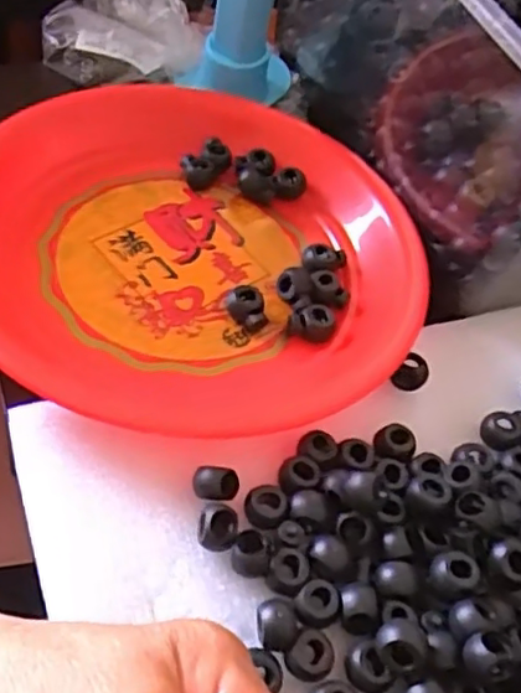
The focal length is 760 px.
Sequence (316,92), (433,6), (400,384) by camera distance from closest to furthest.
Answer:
(400,384), (433,6), (316,92)

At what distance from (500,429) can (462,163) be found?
13.2 centimetres

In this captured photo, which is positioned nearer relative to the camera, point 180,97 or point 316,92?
point 180,97

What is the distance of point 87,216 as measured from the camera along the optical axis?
0.38 meters

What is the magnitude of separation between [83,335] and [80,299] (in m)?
0.02

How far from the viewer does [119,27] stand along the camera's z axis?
1.492ft

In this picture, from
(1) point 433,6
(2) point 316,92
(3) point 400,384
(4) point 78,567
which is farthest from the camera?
(2) point 316,92

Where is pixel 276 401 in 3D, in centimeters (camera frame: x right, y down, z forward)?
(0.6, 2.3, 31.8)

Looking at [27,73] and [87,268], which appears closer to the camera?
[87,268]

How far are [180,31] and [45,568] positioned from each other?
334 millimetres

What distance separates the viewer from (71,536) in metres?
0.29

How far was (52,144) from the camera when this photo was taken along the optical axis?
0.40 meters

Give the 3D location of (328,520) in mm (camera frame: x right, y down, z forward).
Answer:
(25, 68, 299)

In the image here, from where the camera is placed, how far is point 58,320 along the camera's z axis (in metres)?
0.34

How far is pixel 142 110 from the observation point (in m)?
0.42

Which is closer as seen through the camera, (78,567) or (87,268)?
(78,567)

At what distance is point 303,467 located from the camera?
31.1cm

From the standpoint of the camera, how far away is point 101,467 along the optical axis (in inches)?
11.82

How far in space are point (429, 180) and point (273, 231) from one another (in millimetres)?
83

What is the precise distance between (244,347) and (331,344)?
42mm

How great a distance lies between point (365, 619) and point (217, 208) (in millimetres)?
223

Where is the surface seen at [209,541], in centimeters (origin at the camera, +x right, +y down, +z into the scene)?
(-2.0, 7.3, 28.4)

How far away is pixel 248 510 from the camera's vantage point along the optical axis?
0.30m
